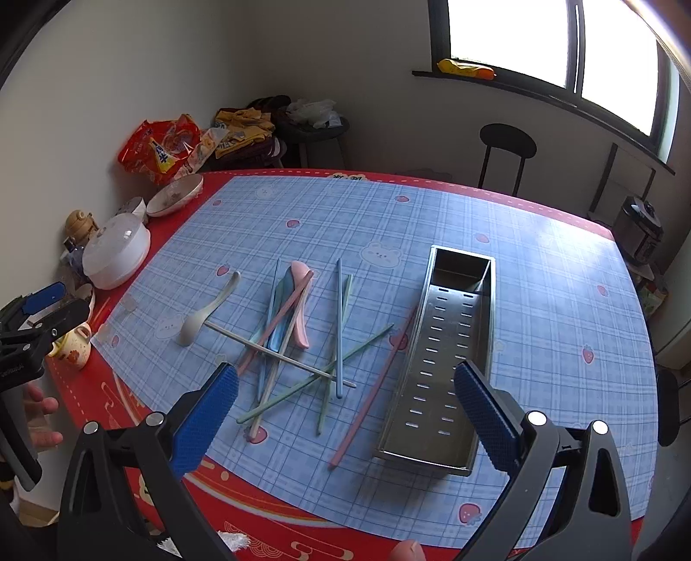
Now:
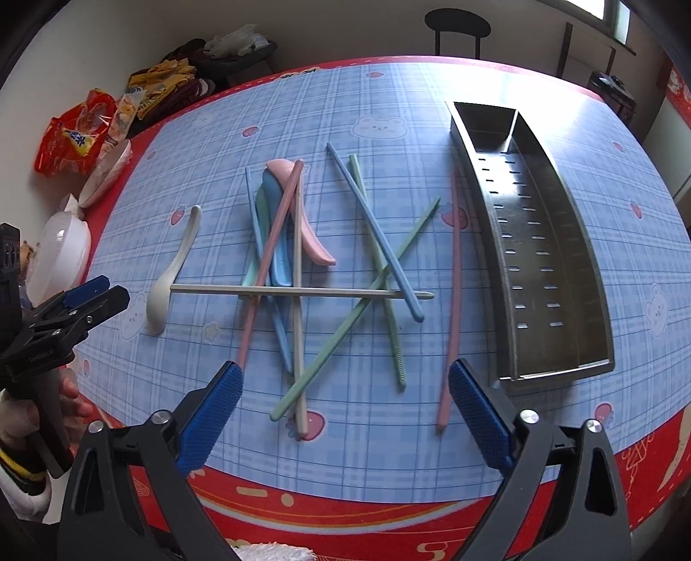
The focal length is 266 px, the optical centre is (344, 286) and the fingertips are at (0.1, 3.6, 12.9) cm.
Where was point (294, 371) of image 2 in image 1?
[261, 401]
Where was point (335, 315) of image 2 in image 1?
[297, 378]
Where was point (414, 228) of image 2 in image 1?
[366, 341]
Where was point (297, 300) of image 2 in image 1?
[277, 362]
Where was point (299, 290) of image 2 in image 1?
[280, 356]
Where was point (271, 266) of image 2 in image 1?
[270, 335]
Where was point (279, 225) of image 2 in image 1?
[284, 311]
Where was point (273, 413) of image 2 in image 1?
[238, 419]
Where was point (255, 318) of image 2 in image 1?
[250, 362]
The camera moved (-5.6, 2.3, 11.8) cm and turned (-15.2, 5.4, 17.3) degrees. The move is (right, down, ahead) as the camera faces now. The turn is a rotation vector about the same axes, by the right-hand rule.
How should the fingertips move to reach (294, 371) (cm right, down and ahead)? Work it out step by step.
Match in image 1: (261, 401)
Lens distortion: too large to triangulate
Estimated depth ≈ 18.3 cm
Right of the camera ≈ -3.6 cm
Down from the camera ≈ 6.1 cm
From the fingertips = (right, down, depth) - fingertips = (-3.6, 6.1, 18.3) - (0.1, 3.6, 12.9) = (-3.7, 2.5, 5.4) cm
Would closing now pinch that exact spot? no
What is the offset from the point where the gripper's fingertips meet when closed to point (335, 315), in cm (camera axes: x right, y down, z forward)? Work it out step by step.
Match in image 1: (297, 378)
Lens distortion: small
Corrected for the turn = (297, 378) rotated by (15.2, -5.4, -17.3) degrees = (293, 319)
Shift in x = 293 - 335 = -42 px
Pixels from centre = 293 - 344 = -51 px
Depth = (focal length × move right - pixels from centre × move ahead) / shift = (266 × (-5.6) - (-51) × 11.8) / (-42) = (-1489.6 - (-601.8)) / (-42) = -887.8 / (-42) = 21.1 cm
Right of the camera = (x - centre x) × depth / focal length = (335 - 344) × 21.1 / 266 = -0.7 cm
Down from the camera = (y - centre y) × depth / focal length = (315 - 286) × 21.1 / 266 = 2.3 cm
From the fingertips = (right, down, depth) - fingertips = (-0.7, 2.3, 21.1) - (0.1, 3.6, 12.9) = (-0.8, -1.3, 8.2) cm
Would closing now pinch that exact spot? no
